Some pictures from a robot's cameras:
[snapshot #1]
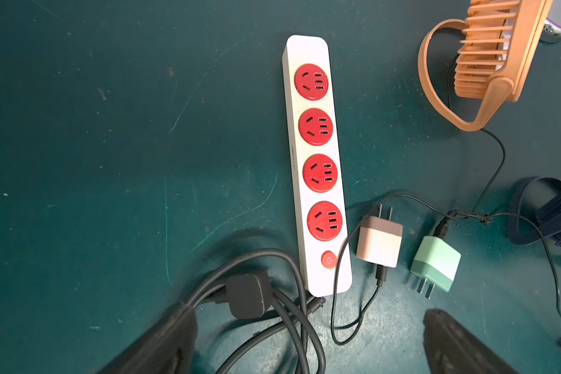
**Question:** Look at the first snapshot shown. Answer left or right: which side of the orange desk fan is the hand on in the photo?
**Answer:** left

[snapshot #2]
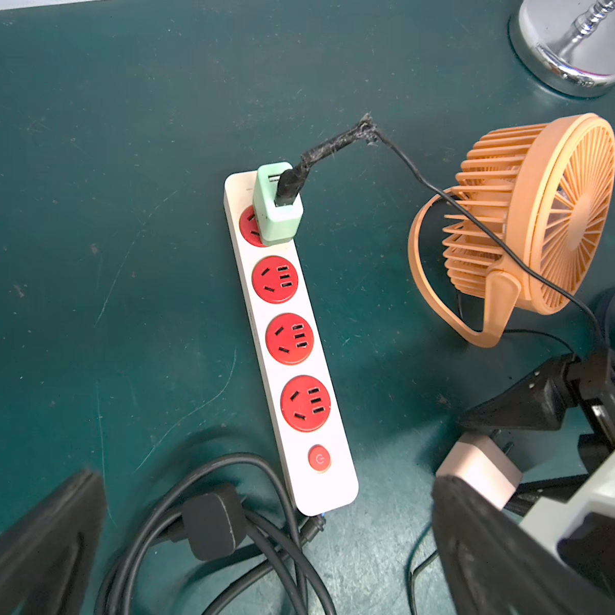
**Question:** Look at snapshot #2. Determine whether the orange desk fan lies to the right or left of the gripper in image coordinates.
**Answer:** right

